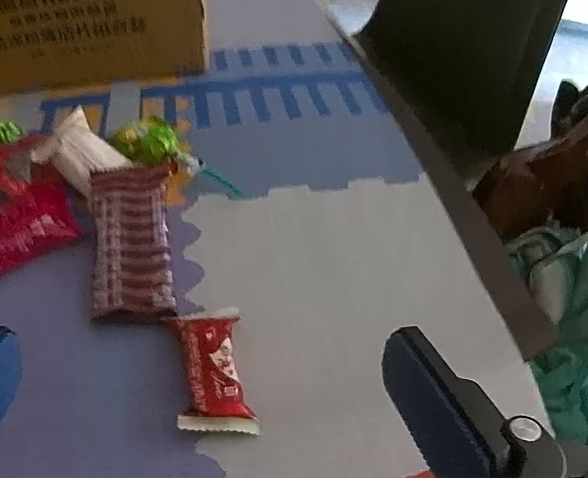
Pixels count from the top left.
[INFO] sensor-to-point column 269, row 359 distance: 218 mm.
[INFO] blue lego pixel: No blue lego visible.
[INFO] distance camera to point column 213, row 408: 185 mm.
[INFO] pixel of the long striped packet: column 133, row 252
